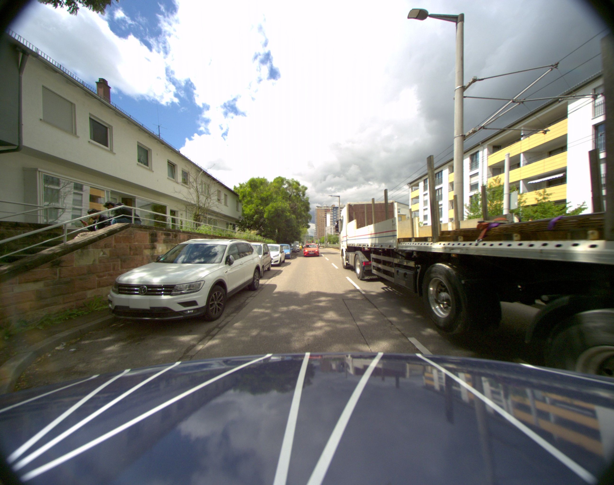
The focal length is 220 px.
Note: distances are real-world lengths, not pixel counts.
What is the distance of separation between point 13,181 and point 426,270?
44.2 ft

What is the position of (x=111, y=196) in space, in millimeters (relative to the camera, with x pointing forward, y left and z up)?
(11562, 10563, 2570)

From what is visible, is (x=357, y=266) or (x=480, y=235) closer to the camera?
(x=480, y=235)

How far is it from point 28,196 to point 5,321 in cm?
771

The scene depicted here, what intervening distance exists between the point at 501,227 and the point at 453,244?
140 cm

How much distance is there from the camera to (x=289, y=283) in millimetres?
8842

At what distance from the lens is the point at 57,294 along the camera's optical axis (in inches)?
152

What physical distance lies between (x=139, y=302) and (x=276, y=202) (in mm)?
22551

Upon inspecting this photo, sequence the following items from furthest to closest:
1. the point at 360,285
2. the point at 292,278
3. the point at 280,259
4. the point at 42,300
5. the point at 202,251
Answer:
the point at 280,259
the point at 292,278
the point at 360,285
the point at 202,251
the point at 42,300

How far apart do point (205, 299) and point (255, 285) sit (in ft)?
10.1

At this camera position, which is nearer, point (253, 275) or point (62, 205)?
point (253, 275)

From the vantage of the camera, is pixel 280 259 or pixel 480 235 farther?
pixel 280 259

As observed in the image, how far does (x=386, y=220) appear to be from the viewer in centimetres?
1021

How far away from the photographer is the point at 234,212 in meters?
28.0

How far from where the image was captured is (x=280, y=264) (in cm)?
1426

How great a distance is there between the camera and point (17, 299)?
3.33 m

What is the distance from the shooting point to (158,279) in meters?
4.05

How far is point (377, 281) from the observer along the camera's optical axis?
24.8ft

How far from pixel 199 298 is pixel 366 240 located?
5083mm

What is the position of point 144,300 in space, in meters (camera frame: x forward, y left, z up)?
(3.55, 2.70, -0.91)

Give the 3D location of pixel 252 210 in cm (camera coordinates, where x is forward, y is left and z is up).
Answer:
(2556, 662, 409)

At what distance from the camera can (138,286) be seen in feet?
12.3

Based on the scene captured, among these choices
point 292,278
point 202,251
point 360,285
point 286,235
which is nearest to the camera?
point 202,251
